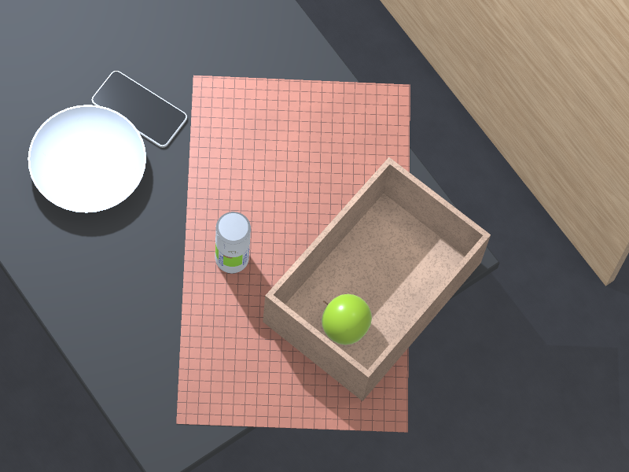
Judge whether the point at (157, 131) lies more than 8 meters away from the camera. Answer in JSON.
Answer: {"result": false}
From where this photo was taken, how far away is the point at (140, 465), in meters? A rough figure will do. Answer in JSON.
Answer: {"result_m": 3.2}
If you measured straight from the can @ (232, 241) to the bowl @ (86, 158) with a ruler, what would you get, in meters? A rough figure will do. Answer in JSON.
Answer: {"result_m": 0.3}
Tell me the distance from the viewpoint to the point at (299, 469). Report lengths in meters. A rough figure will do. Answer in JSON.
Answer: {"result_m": 3.8}
